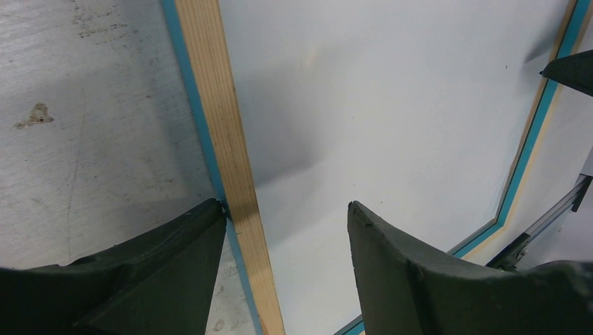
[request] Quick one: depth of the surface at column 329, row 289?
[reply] 24.7 cm
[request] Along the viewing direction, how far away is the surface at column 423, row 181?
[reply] 25.5 cm
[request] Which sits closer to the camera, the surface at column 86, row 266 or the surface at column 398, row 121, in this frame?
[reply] The surface at column 86, row 266
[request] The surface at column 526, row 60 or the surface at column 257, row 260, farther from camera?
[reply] The surface at column 526, row 60
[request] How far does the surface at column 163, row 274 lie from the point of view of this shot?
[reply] 8.2 cm
